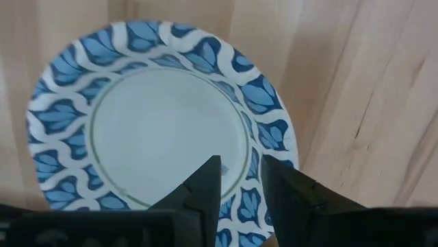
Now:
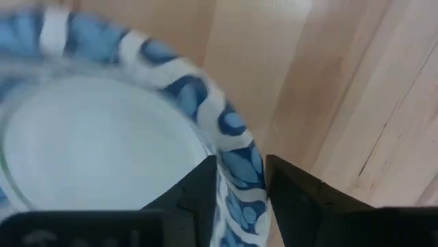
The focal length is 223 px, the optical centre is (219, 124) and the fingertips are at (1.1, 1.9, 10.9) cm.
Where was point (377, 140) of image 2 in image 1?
[367, 107]
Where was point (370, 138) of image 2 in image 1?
[361, 104]
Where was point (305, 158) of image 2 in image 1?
[310, 121]
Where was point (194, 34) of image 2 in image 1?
[220, 22]
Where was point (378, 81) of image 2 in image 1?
[362, 57]
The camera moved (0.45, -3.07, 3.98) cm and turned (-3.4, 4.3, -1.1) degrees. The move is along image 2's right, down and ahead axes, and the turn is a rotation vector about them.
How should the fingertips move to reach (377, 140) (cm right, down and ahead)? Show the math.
Same point in image 1: (367, 107)
Lens distortion: small
With the camera's turn undone = (367, 107) rotated by (3.4, -4.3, 1.1) degrees = (345, 97)
Shift in y = 97 − 140 = -43 px
Pixels from centre = 97 − 124 = -27 px
Depth = (focal length × move down − pixels from centre × move ahead) ÷ shift = (223 × (-3.07) − (-27) × 3.98) ÷ (-43) = (-684.61 − (-107.46)) ÷ (-43) = -577.15 ÷ (-43) = 13.4 cm
Right of the camera = (x − centre x) × depth ÷ focal length = (377 − 219) × 13.4 ÷ 223 = 9.5 cm
Down from the camera = (y − centre y) × depth ÷ focal length = (140 − 124) × 13.4 ÷ 223 = 1.0 cm
From the fingertips = (right, down, depth) − fingertips = (9.5, 1.0, 13.4) − (1.1, 1.9, 10.9) = (8.4, -0.9, 2.5) cm
Between the fingers? no
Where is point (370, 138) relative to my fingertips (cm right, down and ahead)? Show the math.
Same point in image 1: (361, 104)
Lens distortion: small
With the camera's turn undone = (361, 104) rotated by (3.4, -4.3, 1.1) degrees = (340, 94)
Shift in y = 94 − 138 = -44 px
Pixels from centre = 94 − 124 = -30 px
Depth = (focal length × move down − pixels from centre × move ahead) ÷ shift = (223 × (-3.07) − (-30) × 3.98) ÷ (-44) = (-684.61 − (-119.4)) ÷ (-44) = -565.21 ÷ (-44) = 12.8 cm
Right of the camera ≈ 8.8 cm
Down from the camera ≈ 0.8 cm
From the fingertips = (right, down, depth) − fingertips = (8.8, 0.8, 12.8) − (1.1, 1.9, 10.9) = (7.7, -1.1, 1.9) cm
Between the fingers? no
